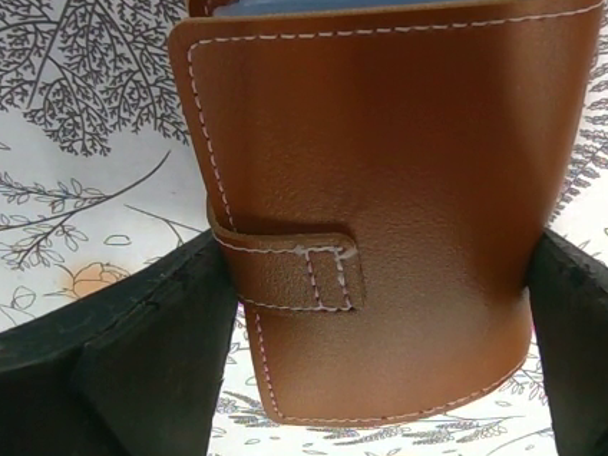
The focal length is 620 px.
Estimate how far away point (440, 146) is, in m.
0.108
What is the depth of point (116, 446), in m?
0.079
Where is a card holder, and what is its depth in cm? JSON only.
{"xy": [385, 116], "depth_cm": 10.4}
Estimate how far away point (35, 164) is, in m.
0.146
